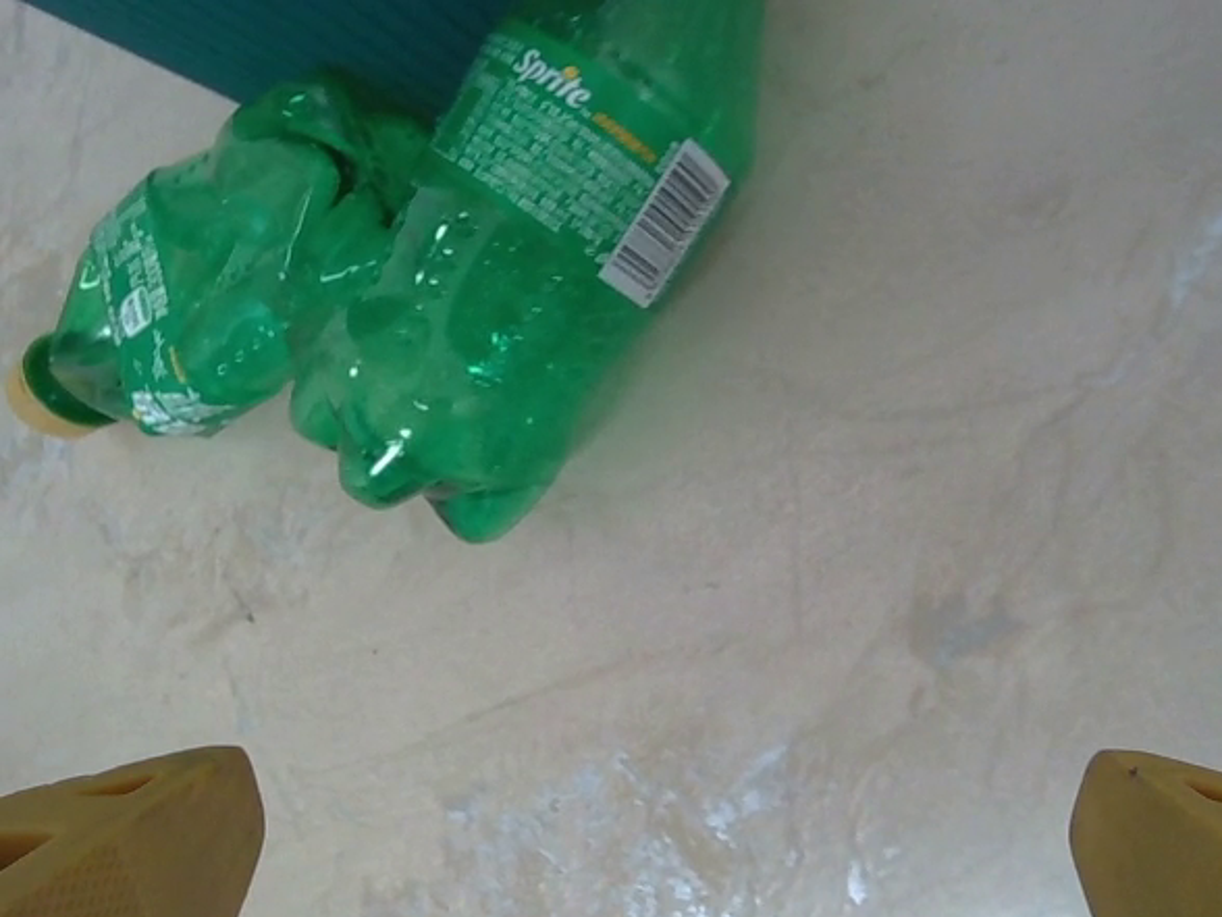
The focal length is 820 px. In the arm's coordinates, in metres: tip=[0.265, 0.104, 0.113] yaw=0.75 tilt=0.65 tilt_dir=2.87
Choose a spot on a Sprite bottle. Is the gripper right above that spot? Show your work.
Sprite bottle: pixel (522, 273)
Going straight down, the gripper lands at: (834, 672)
Error right in the picture ≈ -0.047 m
Error up in the picture ≈ 0.081 m
Picture right, in the arm's axes = (cos(yaw), sin(yaw)) = (cos(0.75), sin(0.75)) = (0.732, 0.682)
Picture up, in the arm's axes = (-sin(yaw), cos(yaw)) = (-0.682, 0.732)
Move = error right * picture right + error up * picture up = -0.047 * (0.732, 0.682) + 0.081 * (-0.682, 0.732) = (-0.090, 0.027) m
New position = tip + move = (0.265, 0.104) + (-0.090, 0.027) = (0.175, 0.131) m
Distance to move = sqrt((-0.090)^2 + 0.027^2) = 0.094 m
Lined up (within 0.02 m)? 0.094 >= 0.02, so no
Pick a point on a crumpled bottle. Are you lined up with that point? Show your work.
Crumpled bottle: pixel (183, 312)
Going straight down, the gripper lands at: (834, 672)
Error right in the picture ≈ -0.160 m
Error up in the picture ≈ 0.091 m
Picture right, in the arm's axes = (cos(yaw), sin(yaw)) = (cos(0.75), sin(0.75)) = (0.732, 0.682)
Picture up, in the arm's axes = (-sin(yaw), cos(yaw)) = (-0.682, 0.732)
Move = error right * picture right + error up * picture up = -0.160 * (0.732, 0.682) + 0.091 * (-0.682, 0.732) = (-0.179, -0.043) m
New position = tip + move = (0.265, 0.104) + (-0.179, -0.043) = (0.086, 0.061) m
Distance to move = sqrt((-0.179)^2 + (-0.043)^2) = 0.184 m
Lined up (within 0.02 m)? 0.184 >= 0.02, so no
